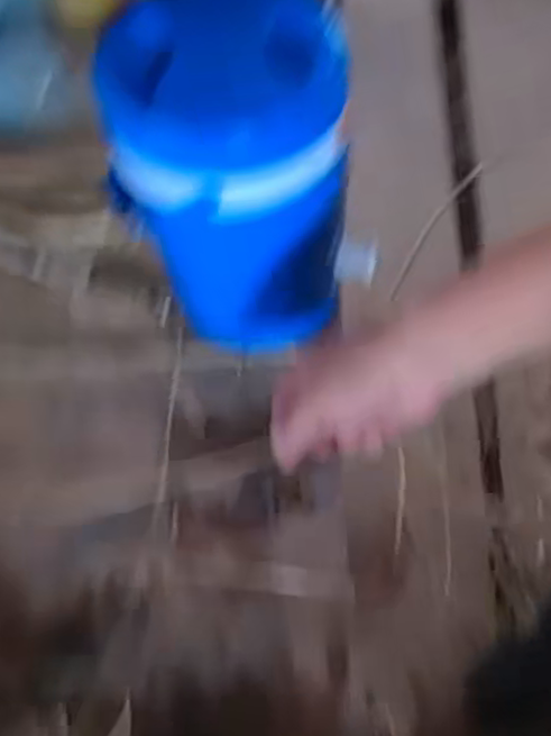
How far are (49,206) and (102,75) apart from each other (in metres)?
0.276

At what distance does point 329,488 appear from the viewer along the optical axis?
61.4 cm

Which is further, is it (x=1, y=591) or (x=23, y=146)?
(x=23, y=146)

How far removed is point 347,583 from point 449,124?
146.9 centimetres

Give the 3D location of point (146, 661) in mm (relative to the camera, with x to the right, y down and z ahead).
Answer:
(-93, 213, 588)

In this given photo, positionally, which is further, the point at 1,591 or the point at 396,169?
the point at 396,169

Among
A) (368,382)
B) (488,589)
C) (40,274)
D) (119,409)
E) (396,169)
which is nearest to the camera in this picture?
(368,382)

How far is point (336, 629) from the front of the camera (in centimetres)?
59.6

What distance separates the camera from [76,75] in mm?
813

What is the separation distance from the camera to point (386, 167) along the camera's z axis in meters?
1.834

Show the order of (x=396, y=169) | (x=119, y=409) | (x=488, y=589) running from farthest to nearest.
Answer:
1. (x=396, y=169)
2. (x=488, y=589)
3. (x=119, y=409)

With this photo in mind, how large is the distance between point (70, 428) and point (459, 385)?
1.198ft

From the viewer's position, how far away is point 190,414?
2.318 ft

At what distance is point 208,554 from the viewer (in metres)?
0.601

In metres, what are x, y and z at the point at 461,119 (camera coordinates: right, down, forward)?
(0.434, -0.578, 1.855)

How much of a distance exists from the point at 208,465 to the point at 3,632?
0.195m

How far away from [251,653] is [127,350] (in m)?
0.282

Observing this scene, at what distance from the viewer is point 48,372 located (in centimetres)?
71.8

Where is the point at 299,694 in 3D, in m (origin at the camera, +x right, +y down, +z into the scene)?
(0.017, 0.237, 0.580)

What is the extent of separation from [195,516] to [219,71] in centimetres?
31.6

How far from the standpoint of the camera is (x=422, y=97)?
1816 millimetres

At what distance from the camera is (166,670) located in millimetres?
585

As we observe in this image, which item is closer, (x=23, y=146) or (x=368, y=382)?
(x=368, y=382)
